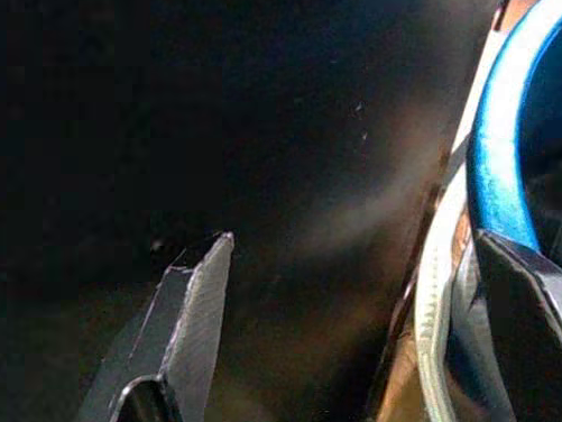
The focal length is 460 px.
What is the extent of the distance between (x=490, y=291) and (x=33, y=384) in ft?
0.337

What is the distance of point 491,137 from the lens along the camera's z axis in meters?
0.160

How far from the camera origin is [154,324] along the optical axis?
78 millimetres

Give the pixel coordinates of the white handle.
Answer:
(434, 315)

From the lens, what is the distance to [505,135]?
0.161 metres

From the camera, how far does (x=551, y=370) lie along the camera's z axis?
0.245 feet

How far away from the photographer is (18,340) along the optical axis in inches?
3.72

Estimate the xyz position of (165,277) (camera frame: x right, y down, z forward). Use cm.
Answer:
(-2.1, 1.2, 8.7)

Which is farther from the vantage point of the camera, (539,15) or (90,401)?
(539,15)

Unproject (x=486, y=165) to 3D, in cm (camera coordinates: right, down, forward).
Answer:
(6.9, -1.5, 15.0)

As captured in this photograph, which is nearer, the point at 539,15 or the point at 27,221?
the point at 27,221

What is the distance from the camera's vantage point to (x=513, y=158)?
0.150m

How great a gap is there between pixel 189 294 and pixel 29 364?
0.139 feet

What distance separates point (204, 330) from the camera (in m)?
0.090

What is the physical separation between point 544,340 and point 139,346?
6.8 centimetres

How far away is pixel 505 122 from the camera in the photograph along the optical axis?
165 mm
